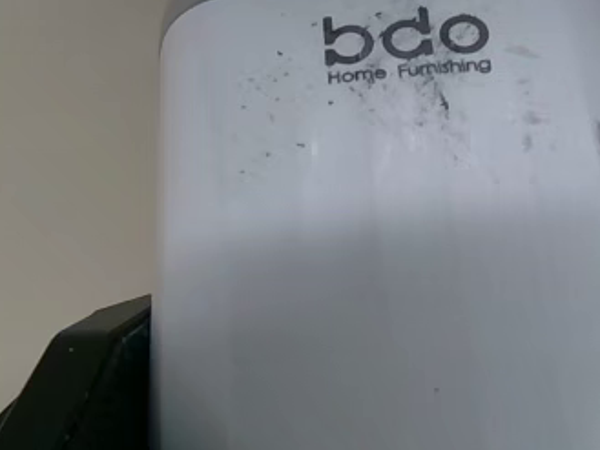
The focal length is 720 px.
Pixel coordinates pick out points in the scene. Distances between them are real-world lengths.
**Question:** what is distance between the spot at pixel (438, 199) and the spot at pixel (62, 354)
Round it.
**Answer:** ~0.04 meters.

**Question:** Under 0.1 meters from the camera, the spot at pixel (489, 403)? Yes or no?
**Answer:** Yes.

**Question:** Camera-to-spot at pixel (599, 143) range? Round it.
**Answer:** ~0.08 meters.

